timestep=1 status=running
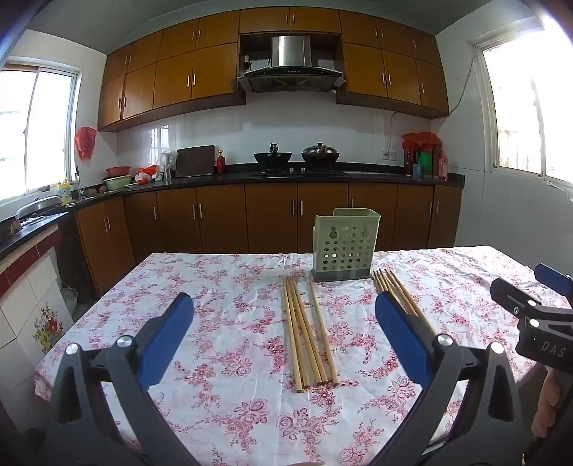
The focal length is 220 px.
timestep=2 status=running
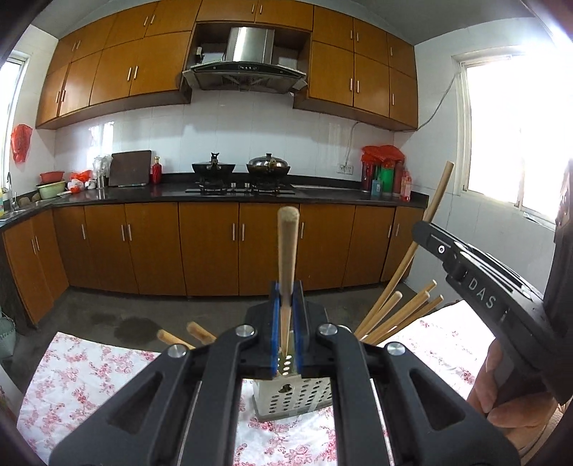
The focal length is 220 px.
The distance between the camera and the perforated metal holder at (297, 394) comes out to 214 millimeters.
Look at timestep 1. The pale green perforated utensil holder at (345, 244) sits 410 millimeters from the camera.
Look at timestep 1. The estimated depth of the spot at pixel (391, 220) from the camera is 1552 millimeters.
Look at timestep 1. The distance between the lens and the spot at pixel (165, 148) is 1887 millimeters.
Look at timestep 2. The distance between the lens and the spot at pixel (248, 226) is 1293 millimeters.
